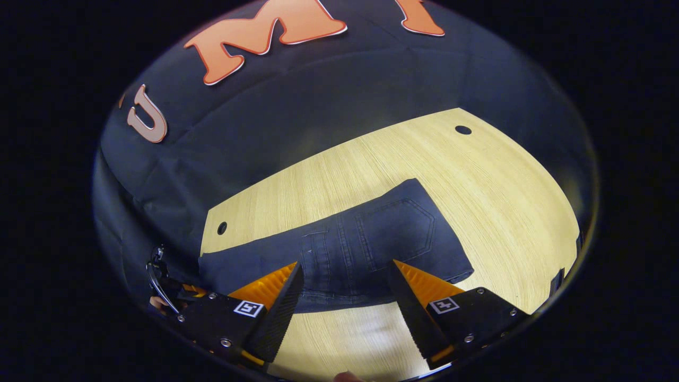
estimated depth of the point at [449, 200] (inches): 11.3
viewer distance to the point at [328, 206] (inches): 15.2
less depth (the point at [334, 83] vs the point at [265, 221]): point at [334, 83]
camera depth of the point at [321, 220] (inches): 13.9
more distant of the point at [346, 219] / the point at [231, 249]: point at [231, 249]
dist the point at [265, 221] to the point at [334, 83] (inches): 17.7
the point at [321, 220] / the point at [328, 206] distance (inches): 1.9
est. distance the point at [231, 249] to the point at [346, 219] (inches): 14.0
